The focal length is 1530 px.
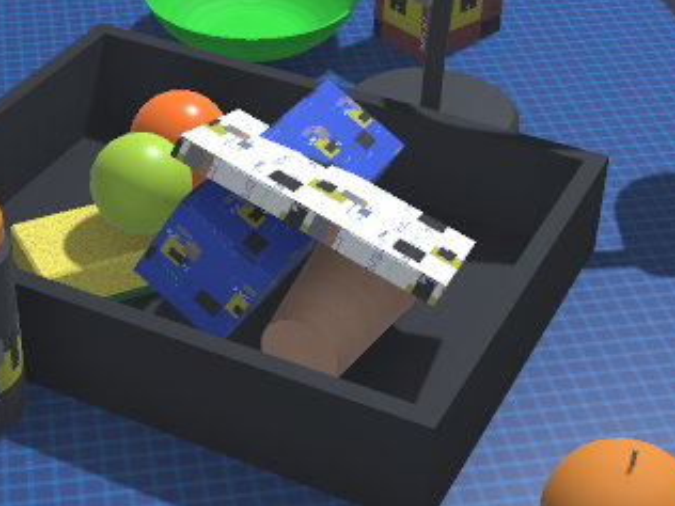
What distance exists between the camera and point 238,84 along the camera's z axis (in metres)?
1.110

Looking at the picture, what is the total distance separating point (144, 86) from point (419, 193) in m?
0.229

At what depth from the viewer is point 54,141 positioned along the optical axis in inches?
44.01

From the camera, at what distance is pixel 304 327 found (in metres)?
0.885

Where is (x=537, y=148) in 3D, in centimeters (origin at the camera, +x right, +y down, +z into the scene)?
(13.3, -7.0, 102.7)

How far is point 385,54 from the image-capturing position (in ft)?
4.204

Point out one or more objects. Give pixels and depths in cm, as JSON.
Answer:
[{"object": "book", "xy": [327, 203], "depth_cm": 88.3}]

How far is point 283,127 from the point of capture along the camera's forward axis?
3.153 ft

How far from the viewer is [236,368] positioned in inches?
33.16

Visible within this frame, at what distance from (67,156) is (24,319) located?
257 mm

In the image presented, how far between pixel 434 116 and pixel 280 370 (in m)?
0.290

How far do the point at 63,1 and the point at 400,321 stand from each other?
529 mm

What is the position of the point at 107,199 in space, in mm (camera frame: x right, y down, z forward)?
(-145, -34, 961)

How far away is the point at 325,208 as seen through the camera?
87.3cm

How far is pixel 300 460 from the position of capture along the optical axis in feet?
2.817
